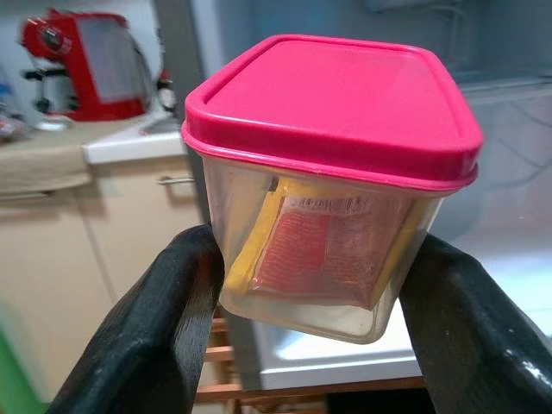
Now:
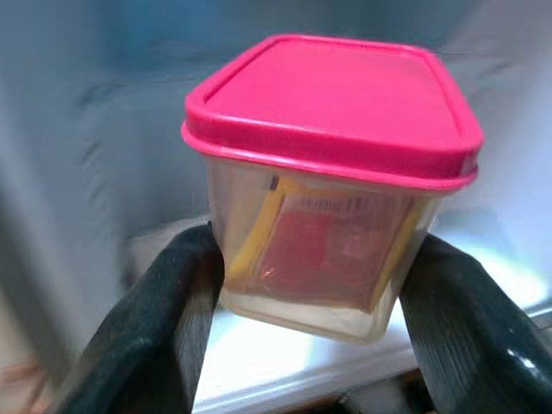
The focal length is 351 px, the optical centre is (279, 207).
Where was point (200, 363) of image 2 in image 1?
on the gripper
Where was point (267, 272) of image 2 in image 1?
moved
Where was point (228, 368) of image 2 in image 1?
hidden
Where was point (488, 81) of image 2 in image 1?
out of view
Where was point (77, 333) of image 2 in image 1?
hidden
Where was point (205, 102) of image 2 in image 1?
on the gripper
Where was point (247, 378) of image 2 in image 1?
hidden
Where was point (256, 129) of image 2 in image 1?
moved
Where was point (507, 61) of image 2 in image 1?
out of view
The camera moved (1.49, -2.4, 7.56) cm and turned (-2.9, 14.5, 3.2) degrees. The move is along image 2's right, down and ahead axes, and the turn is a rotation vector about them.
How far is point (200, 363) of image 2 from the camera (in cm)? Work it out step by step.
In image 1: it moves with the camera, so can't triangulate
Depth ≈ 8.7 cm
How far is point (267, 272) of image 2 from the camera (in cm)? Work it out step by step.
In image 1: it moved, so can't triangulate
Depth ≈ 10.1 cm
